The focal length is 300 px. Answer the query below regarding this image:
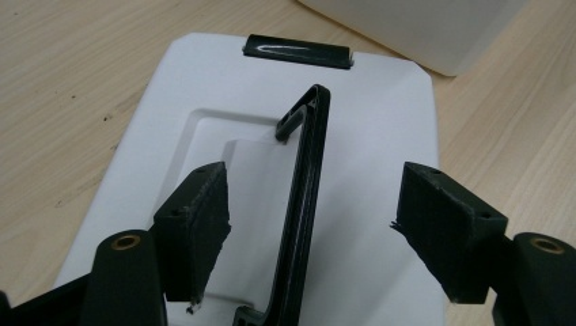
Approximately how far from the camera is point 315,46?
0.606ft

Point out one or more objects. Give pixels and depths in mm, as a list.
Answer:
- black latch (296, 52): 184 mm
- white tub (420, 26): 190 mm

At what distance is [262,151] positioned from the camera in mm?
163

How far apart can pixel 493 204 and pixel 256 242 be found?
14.3 centimetres

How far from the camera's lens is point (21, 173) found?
187 millimetres

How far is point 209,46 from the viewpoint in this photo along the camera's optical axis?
192 mm

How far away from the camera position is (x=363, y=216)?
0.485 feet

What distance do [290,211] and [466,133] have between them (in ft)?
0.51

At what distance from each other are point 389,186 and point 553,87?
0.17 metres

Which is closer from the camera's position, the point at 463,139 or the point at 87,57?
the point at 463,139

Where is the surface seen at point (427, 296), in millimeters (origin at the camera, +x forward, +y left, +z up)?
(133, -63, -61)

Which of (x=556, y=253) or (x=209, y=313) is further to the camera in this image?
(x=209, y=313)

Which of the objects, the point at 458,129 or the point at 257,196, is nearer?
the point at 257,196

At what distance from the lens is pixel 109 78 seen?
21.8cm

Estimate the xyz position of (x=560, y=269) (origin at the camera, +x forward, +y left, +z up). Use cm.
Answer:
(5.7, -5.3, -2.1)

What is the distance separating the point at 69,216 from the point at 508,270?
21.0 centimetres

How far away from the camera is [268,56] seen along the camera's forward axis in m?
0.19

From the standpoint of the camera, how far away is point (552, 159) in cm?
18.8
